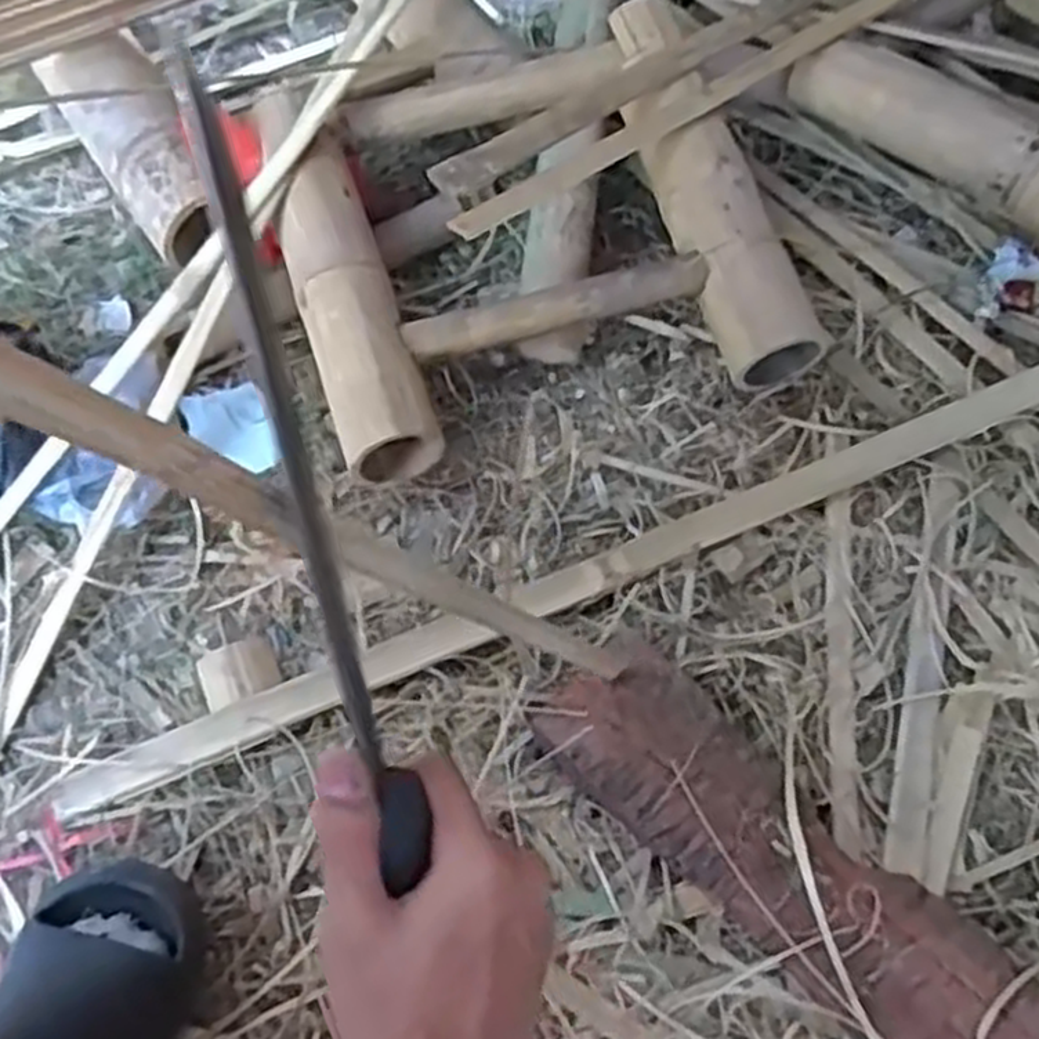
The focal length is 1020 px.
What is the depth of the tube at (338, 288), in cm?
92.7
